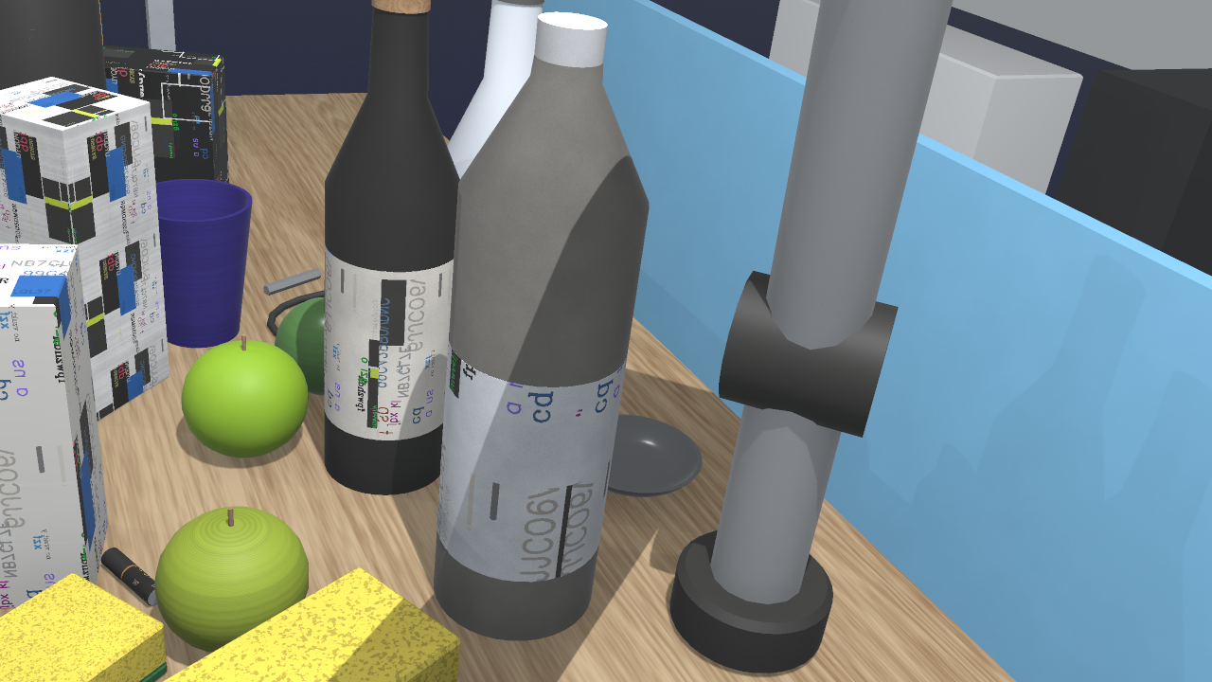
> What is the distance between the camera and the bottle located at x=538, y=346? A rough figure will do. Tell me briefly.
Approximately 50 cm.
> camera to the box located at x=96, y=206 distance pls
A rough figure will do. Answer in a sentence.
It's about 66 cm away.
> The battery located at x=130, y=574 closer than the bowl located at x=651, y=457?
Yes
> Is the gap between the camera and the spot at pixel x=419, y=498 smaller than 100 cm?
Yes
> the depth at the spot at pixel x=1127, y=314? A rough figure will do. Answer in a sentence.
It's about 73 cm away.
